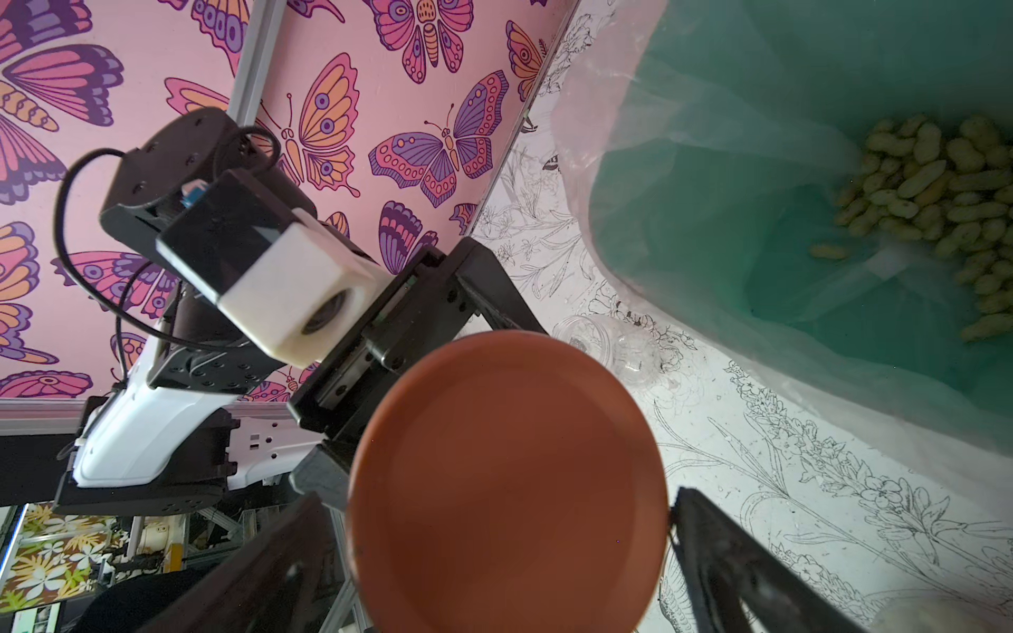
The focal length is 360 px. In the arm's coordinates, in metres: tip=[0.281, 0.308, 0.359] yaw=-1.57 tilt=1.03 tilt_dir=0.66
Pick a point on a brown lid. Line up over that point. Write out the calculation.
Brown lid: pixel (504, 481)
Where the gripper would land: (499, 513)
Offset right in the picture ≈ 0.008 m
Offset up in the picture ≈ 0.009 m
Picture right, in the arm's axes = (cos(yaw), sin(yaw)) = (cos(-1.57), sin(-1.57)) = (0.001, -1.000)
Picture up, in the arm's axes = (-sin(yaw), cos(yaw)) = (1.000, 0.001)
Move = offset right × picture right + offset up × picture up = 0.008 × (0.001, -1.000) + 0.009 × (1.000, 0.001) = (0.009, -0.008) m
Goal = tip + move = (0.281, 0.308) + (0.009, -0.008) = (0.290, 0.300) m
Length of the move = √(0.009² + (-0.008)²) = 0.012 m
Lined up to begin with (within 0.02 m)? 0.012 < 0.02, so yes
